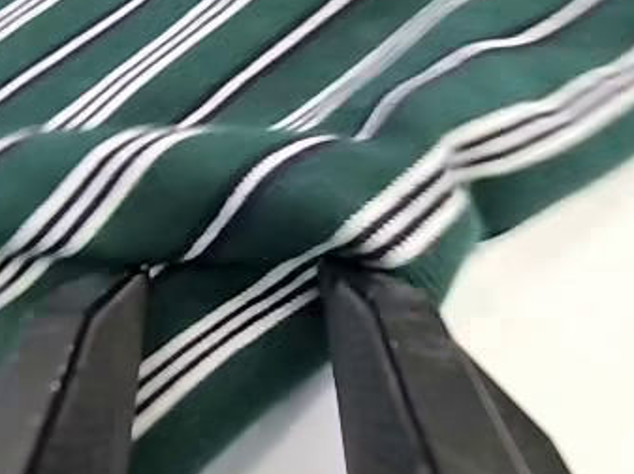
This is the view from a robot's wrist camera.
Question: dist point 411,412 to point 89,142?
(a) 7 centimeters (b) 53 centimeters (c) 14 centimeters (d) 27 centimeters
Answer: (a)

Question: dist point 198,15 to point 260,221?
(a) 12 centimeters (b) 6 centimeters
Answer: (b)

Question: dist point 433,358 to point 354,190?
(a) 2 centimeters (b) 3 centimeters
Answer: (b)

